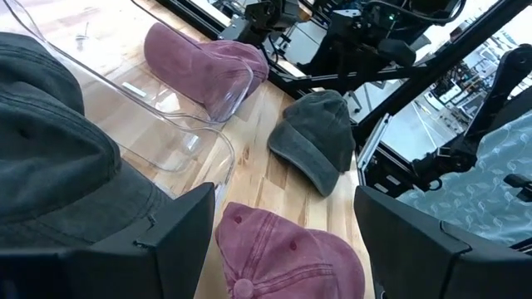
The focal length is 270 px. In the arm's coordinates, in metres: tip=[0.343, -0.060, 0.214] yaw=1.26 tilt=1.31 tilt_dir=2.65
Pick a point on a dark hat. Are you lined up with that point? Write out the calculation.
Dark hat: at (50, 166)
Going straight down, the gripper lands: below the image
Gap right in the image ≈ -0.107 m
Gap up in the image ≈ 0.058 m
Image right, in the arm's axes = (cos(yaw), sin(yaw)) = (cos(1.26), sin(1.26)) = (0.306, 0.952)
Image up, in the arm's axes = (-sin(yaw), cos(yaw)) = (-0.952, 0.306)
Move = gap right * image right + gap up * image up = -0.107 * (0.306, 0.952) + 0.058 * (-0.952, 0.306) = (-0.088, -0.084) m
Goal = tip + move = (0.343, -0.060) + (-0.088, -0.084) = (0.255, -0.144) m
Length of the move = sqrt((-0.088)^2 + (-0.084)^2) = 0.122 m
Lined up (within 0.02 m)? 0.122 >= 0.02, so no
